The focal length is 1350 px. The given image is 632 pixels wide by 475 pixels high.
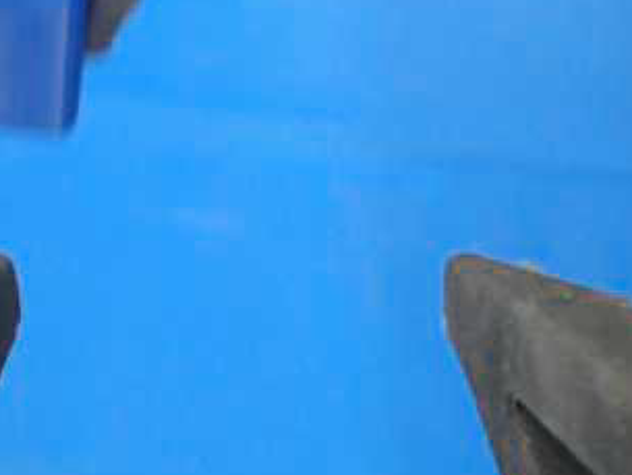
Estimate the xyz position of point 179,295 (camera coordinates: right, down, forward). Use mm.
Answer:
(-50, 21, 492)

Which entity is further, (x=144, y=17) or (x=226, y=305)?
(x=144, y=17)

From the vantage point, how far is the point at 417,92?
0.602 m

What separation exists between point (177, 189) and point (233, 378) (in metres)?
0.093

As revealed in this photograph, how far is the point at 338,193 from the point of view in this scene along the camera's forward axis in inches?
21.57

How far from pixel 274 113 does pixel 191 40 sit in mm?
56

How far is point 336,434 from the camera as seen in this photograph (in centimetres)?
46.5

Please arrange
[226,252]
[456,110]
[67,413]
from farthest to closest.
[456,110]
[226,252]
[67,413]

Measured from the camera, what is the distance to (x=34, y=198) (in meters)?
0.510

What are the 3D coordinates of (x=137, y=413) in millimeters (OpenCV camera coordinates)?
(-60, 59, 452)

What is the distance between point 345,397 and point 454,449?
42 mm

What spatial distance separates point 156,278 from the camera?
0.495 meters

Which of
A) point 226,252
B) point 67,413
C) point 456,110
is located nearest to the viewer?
point 67,413

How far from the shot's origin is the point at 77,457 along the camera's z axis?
43.5 centimetres

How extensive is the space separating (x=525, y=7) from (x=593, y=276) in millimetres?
172

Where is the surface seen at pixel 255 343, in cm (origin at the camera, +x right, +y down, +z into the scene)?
(-2.2, 3.8, 48.5)

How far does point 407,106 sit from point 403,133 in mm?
18

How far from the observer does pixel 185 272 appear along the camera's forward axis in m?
0.500

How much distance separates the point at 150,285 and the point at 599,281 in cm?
18.1

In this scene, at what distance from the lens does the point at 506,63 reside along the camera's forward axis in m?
0.628

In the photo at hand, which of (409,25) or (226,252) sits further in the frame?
(409,25)

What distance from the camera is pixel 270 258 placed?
515mm
